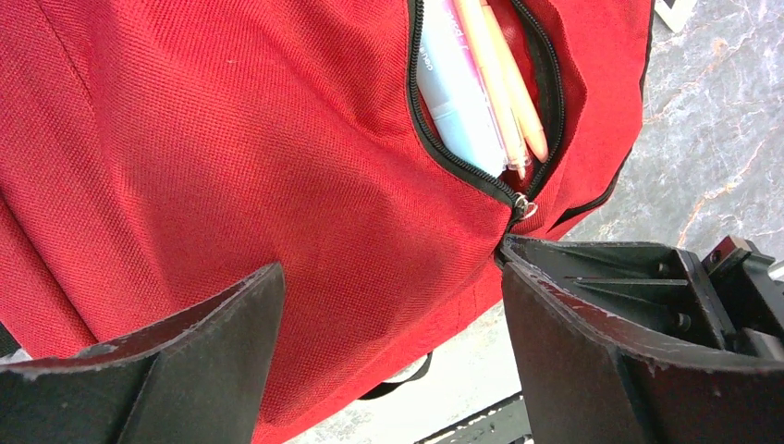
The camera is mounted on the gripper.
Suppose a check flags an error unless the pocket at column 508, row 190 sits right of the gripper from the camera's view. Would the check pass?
Yes.
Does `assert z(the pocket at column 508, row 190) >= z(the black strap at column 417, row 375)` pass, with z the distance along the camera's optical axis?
No.
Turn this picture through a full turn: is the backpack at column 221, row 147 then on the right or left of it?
Left.
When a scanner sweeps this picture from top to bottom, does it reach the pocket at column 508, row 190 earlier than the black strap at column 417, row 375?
Yes.
